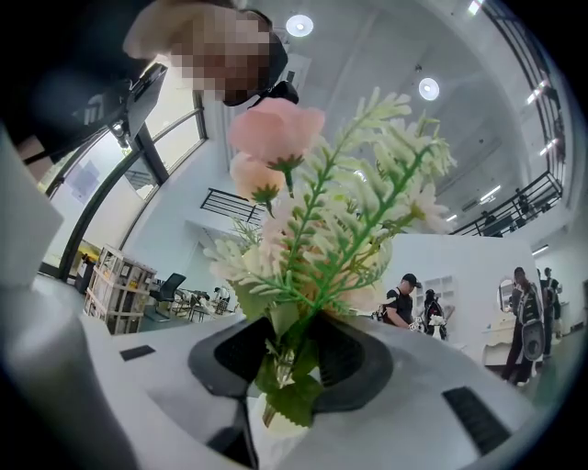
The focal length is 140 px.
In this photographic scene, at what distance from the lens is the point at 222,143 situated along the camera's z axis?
3240mm

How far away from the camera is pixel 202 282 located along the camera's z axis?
4.613m

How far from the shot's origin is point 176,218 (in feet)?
9.097

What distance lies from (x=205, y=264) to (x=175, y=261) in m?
1.626

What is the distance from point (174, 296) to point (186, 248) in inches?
69.12

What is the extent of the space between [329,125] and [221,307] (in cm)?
688.4

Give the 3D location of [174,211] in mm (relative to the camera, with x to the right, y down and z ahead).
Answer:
(-2809, -612, 2630)

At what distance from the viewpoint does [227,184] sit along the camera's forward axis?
152.30 inches

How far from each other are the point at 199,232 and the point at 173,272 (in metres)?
1.395

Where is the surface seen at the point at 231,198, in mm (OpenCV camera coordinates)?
(-1835, -1136, 3763)

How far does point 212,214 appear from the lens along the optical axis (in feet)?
11.132

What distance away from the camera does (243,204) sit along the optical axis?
3796 millimetres

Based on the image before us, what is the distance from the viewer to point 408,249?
2.809 m

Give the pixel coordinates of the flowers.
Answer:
(316, 211)

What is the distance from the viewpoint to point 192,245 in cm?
365.0
